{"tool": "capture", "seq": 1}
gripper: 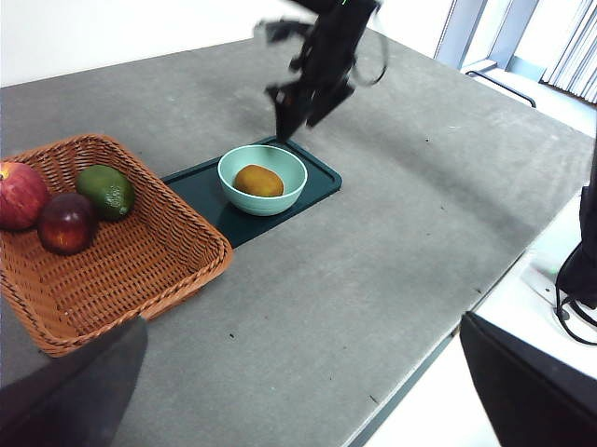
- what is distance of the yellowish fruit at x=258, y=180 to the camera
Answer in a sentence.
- It's 571 millimeters away.
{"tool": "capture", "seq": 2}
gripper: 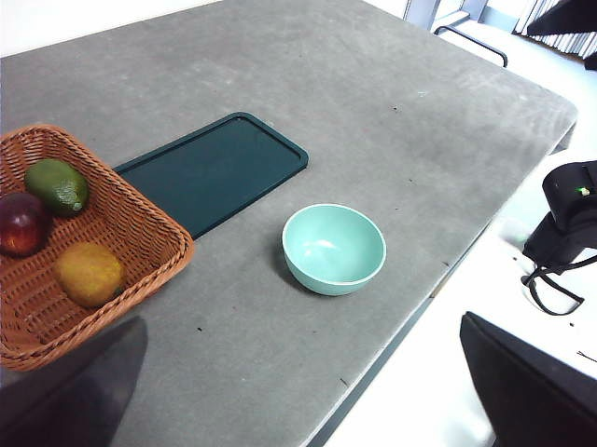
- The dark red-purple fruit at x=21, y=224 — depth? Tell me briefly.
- Looks like 432 millimeters.
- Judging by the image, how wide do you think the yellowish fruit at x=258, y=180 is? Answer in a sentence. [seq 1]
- My estimate is 65 millimeters.
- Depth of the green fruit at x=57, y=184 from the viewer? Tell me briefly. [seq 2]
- 471 millimeters from the camera.
